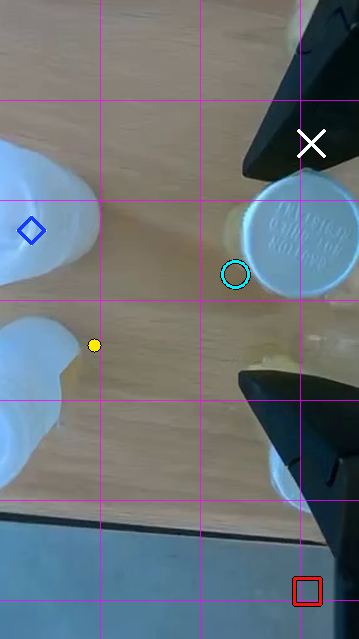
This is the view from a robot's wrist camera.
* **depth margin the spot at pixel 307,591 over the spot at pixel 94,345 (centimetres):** 108.8
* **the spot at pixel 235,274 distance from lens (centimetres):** 14.9
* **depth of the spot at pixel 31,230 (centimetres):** 8.7
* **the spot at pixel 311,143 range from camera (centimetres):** 8.4
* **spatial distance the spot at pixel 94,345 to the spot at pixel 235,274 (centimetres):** 5.8
